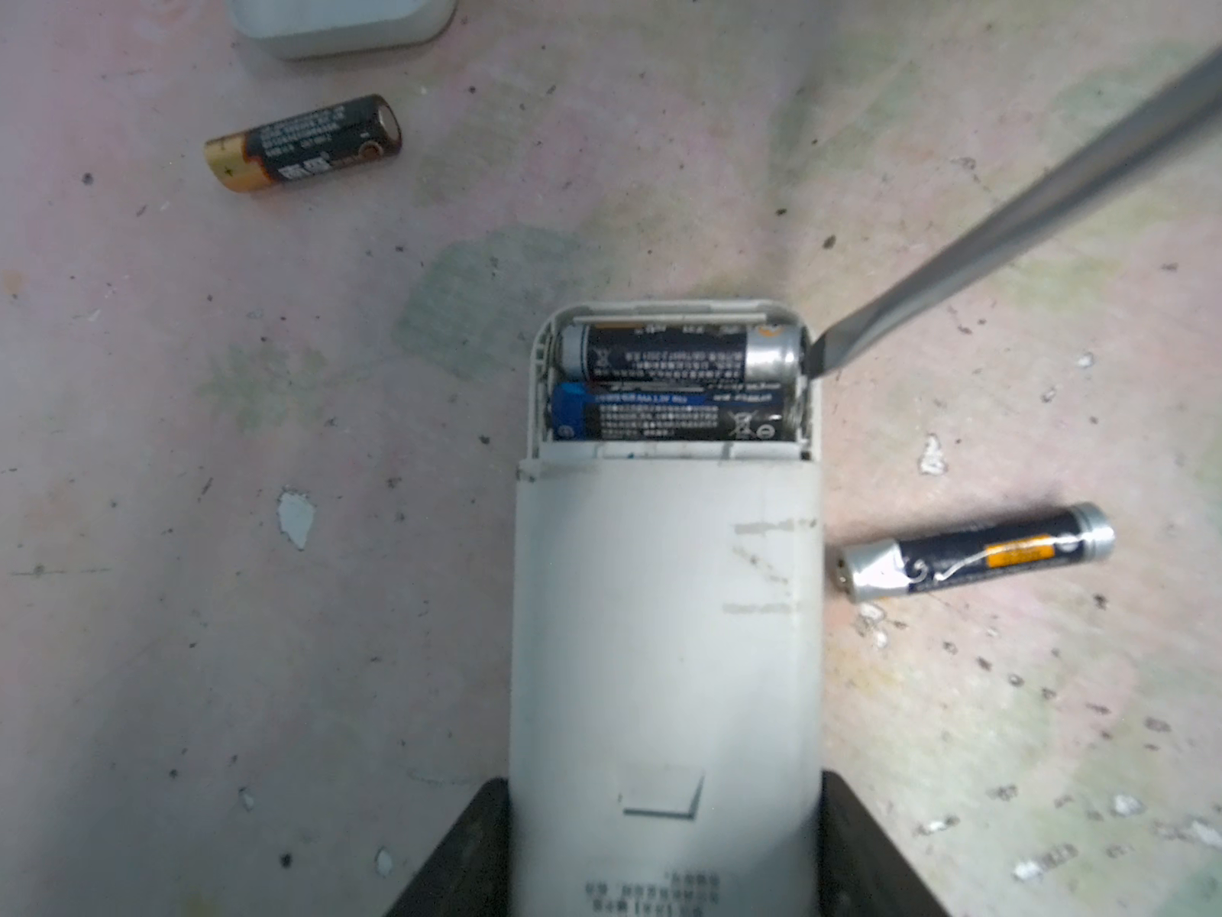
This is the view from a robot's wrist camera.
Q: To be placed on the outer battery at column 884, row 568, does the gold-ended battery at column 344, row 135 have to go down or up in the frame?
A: down
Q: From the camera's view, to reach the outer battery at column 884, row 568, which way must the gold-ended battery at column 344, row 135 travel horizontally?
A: right
